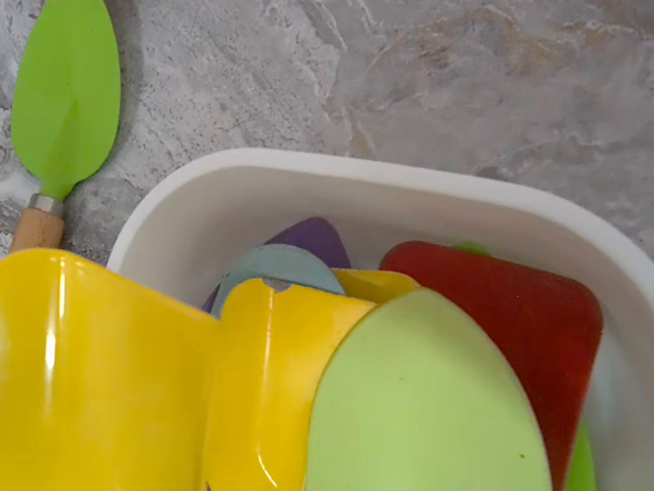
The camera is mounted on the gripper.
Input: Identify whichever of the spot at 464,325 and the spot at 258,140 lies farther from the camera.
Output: spot at 258,140
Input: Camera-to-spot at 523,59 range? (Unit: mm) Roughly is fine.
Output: 232
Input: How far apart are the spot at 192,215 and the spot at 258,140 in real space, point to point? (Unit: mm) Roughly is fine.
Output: 67
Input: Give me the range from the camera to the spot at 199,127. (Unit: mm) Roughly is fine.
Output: 264
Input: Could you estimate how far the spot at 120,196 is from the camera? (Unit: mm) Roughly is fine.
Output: 271
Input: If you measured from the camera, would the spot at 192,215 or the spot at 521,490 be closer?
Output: spot at 521,490
